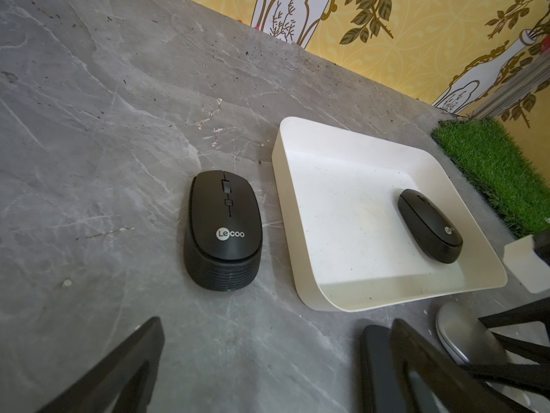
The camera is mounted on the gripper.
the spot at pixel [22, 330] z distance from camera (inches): 4.9
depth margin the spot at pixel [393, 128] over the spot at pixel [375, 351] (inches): 10.1
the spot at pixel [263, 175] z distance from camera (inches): 9.9
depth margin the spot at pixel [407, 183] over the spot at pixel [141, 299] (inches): 8.4
